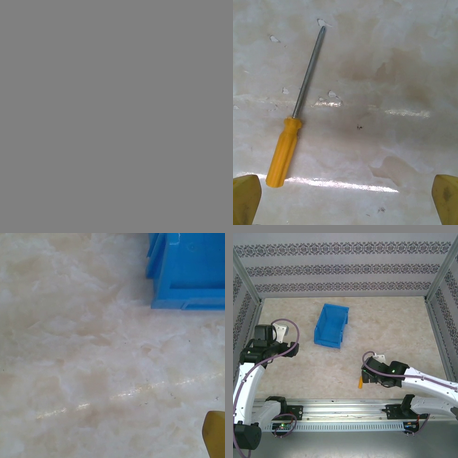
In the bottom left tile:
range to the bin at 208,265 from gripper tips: 34 centimeters
